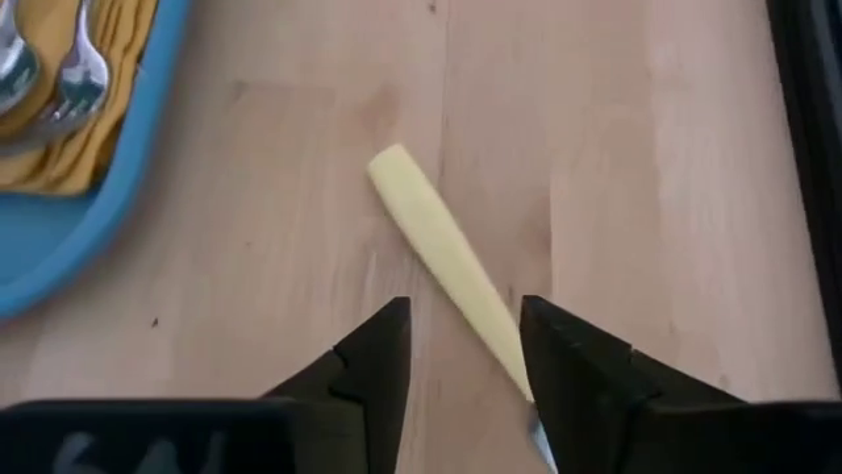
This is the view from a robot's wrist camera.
To touch the fork @ [83, 79], the robot must shift its gripper 14.4 centimeters to the left, 5.7 centimeters up and 8.0 centimeters forward.
To face the spoon @ [16, 59] head-on, the hand should translate 16.9 centimeters to the left and 6.4 centimeters up.
For the fingertips to be even with the spoon @ [16, 59], the arm must advance 8.1 centimeters.
